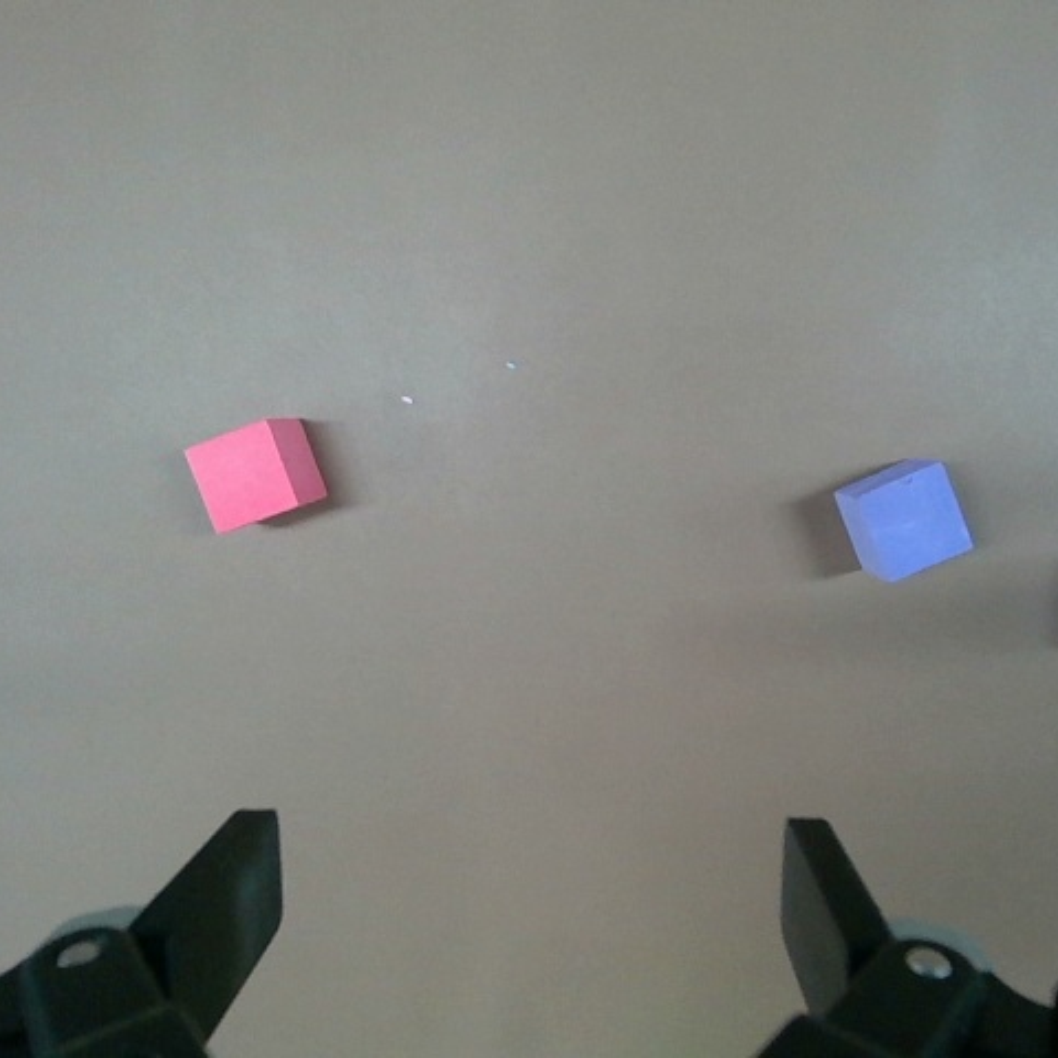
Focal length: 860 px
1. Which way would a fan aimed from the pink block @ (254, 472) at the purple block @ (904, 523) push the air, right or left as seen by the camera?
Right.
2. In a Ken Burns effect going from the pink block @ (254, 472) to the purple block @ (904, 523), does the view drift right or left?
Right.
